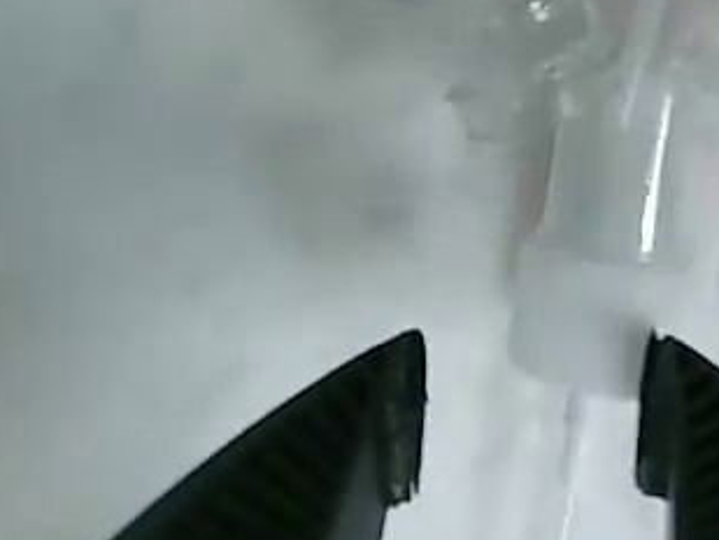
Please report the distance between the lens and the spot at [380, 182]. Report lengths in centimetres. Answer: approx. 14.1 centimetres
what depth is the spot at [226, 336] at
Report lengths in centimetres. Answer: approx. 14.7 centimetres
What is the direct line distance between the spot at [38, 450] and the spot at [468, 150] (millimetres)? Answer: approx. 73 millimetres
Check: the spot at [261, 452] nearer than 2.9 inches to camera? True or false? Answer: false
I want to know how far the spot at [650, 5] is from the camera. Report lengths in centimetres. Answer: approx. 13.3 centimetres
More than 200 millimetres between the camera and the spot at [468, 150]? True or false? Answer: false
